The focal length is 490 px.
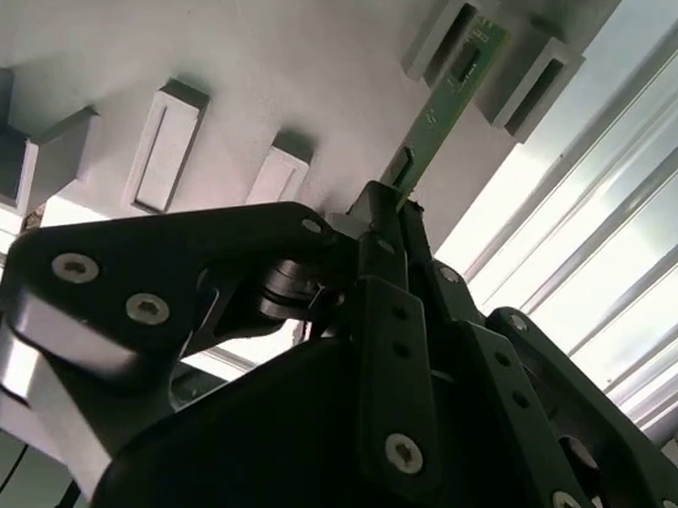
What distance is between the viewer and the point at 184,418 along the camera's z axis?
6.4 cm

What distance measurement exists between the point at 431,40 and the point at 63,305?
0.466ft

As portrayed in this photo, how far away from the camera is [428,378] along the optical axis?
8.0 centimetres

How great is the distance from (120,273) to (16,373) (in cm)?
2.1

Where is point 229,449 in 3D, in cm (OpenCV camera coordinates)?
(-1.4, 2.5, 6.3)

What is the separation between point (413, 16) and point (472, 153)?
0.198 feet

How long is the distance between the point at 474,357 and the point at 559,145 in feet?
0.502

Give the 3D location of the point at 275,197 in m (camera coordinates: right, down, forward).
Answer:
(-0.027, -0.024, 0.208)

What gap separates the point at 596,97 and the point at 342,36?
10.8cm

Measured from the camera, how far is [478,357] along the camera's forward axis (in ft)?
0.296

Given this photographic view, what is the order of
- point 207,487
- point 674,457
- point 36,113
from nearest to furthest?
point 207,487
point 36,113
point 674,457

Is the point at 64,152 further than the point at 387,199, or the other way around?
the point at 64,152

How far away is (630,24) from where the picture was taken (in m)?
0.181

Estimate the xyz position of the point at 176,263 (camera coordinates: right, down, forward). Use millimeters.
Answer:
(-27, 2, 84)

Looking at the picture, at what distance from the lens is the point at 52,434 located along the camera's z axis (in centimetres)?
7.1

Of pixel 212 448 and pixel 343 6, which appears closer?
pixel 212 448

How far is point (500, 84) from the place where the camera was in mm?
182

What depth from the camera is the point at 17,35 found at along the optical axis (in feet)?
0.616

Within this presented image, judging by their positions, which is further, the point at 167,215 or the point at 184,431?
the point at 167,215

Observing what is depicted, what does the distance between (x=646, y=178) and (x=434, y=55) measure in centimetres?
12.1

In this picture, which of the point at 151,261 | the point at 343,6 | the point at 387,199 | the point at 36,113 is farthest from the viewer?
the point at 36,113

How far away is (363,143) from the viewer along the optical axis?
20.4 centimetres

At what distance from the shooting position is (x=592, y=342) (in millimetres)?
268
